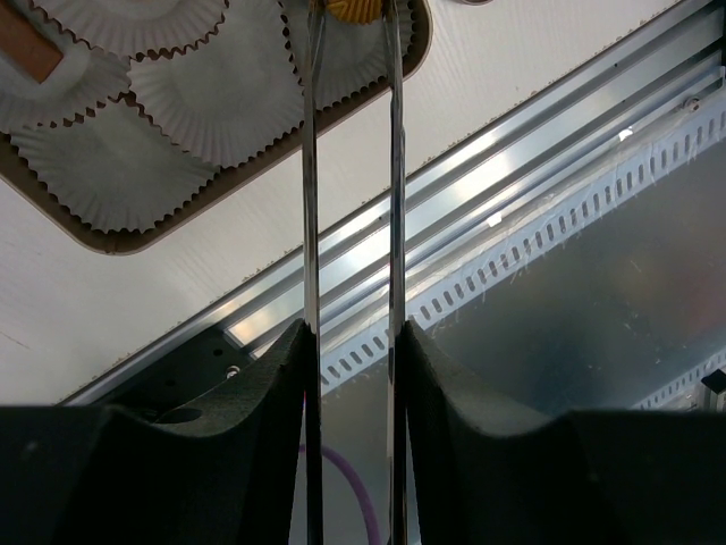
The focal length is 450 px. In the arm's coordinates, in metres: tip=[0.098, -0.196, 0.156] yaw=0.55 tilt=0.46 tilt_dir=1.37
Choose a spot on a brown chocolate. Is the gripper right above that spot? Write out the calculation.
Brown chocolate: pixel (28, 49)
Going straight down, the gripper lands at: (277, 184)
Gap right in the picture ≈ -0.099 m
Gap up in the picture ≈ 0.077 m
Picture right, in the arm's axes = (cos(yaw), sin(yaw)) = (cos(0.55), sin(0.55)) = (0.853, 0.523)
Picture up, in the arm's axes = (-sin(yaw), cos(yaw)) = (-0.523, 0.853)
Move = gap right × picture right + gap up × picture up = -0.099 × (0.853, 0.523) + 0.077 × (-0.523, 0.853) = (-0.125, 0.014) m
New position = tip + move = (0.098, -0.196) + (-0.125, 0.014) = (-0.027, -0.182) m
Distance to move = √((-0.125)² + 0.014²) = 0.126 m
Lined up (within 0.02 m)? 0.126 ≥ 0.02, so no
